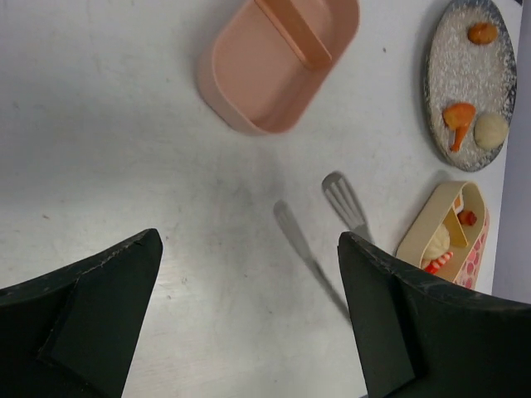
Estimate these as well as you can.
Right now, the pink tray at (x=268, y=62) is 23.7 centimetres from the gripper tips.
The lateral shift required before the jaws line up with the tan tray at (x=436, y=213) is 25.8 centimetres to the right.
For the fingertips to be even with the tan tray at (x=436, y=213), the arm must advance 20.3 centimetres.
